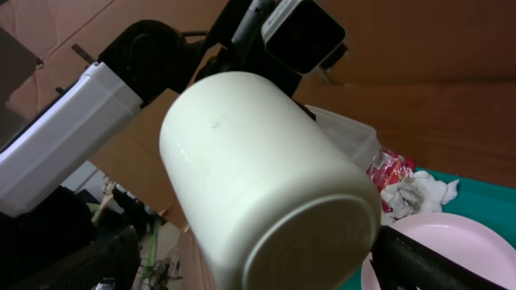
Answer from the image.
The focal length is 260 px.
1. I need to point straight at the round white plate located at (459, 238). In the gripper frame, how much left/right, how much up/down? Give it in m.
Right 0.273m; down 0.188m
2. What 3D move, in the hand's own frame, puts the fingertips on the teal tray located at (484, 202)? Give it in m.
Right 0.319m; down 0.154m; forward 0.226m
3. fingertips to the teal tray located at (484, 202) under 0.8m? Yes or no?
Yes
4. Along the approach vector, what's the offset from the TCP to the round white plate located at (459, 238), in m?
Approx. 0.194m
